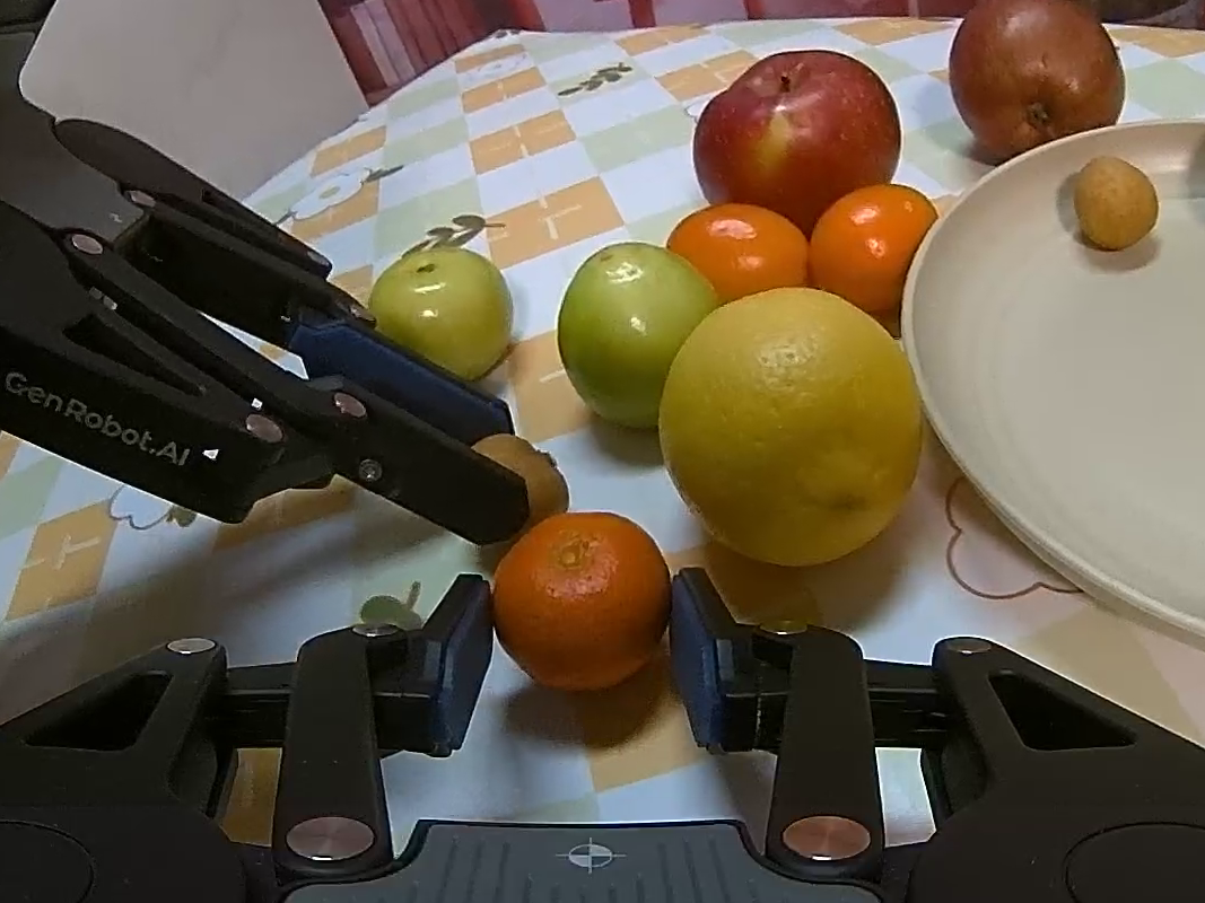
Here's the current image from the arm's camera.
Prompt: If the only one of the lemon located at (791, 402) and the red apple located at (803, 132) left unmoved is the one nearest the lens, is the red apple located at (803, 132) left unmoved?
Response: no

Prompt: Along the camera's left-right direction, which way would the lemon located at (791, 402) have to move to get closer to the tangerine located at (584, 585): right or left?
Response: left

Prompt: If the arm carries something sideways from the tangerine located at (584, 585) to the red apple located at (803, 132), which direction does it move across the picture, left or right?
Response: right

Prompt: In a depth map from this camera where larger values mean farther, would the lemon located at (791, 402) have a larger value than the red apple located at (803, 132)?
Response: no

